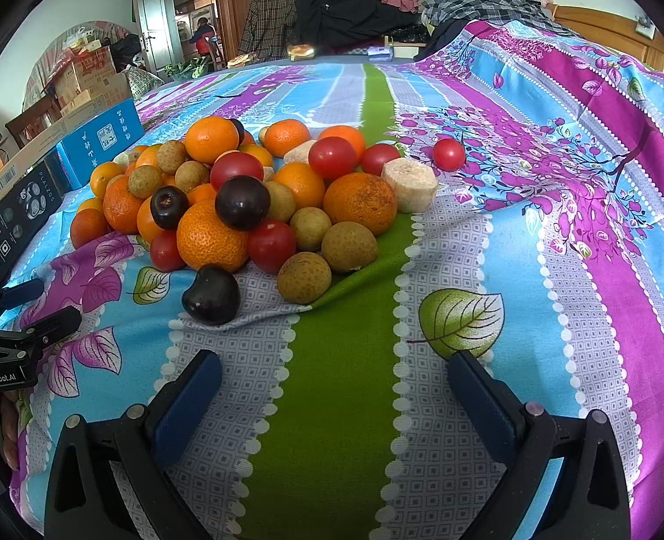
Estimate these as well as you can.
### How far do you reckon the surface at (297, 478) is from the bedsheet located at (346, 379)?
around 0.042 metres

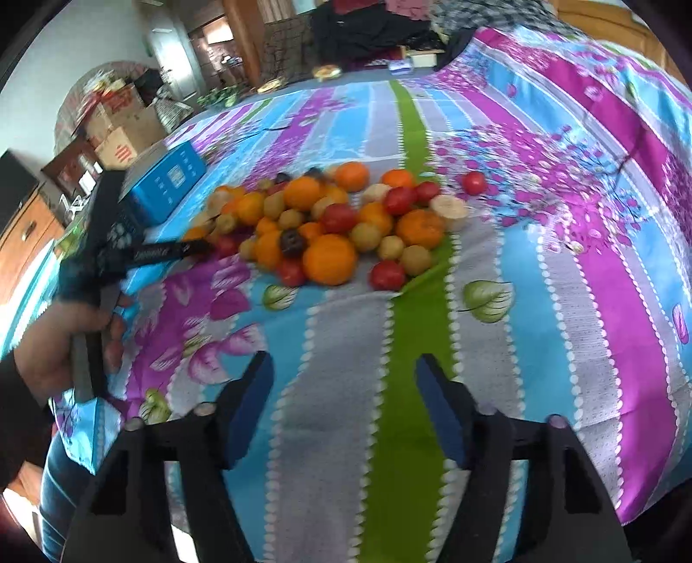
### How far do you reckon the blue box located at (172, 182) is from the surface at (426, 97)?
around 0.588 metres

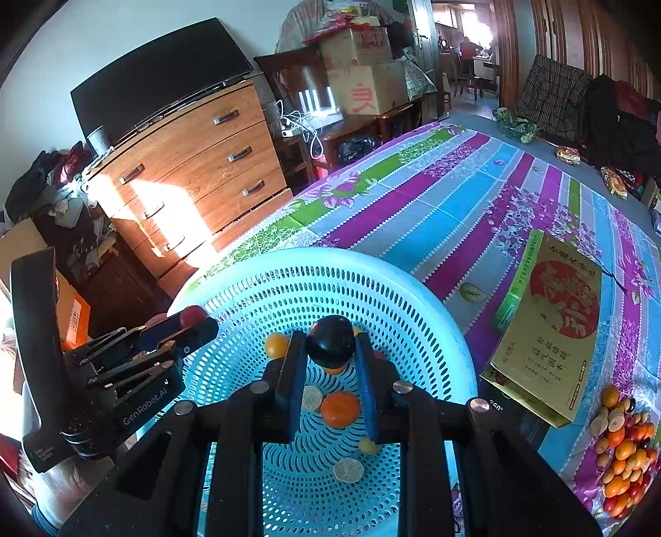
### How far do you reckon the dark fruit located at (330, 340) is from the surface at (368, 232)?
around 0.394 metres

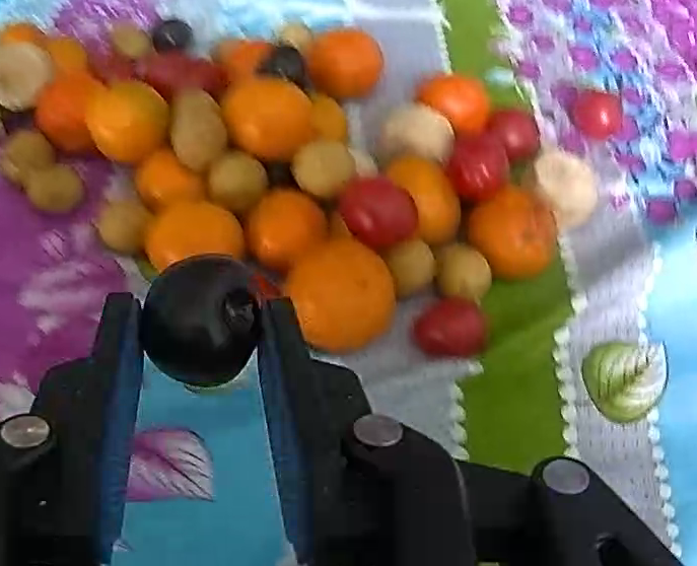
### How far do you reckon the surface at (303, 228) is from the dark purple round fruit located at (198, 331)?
around 0.140 metres

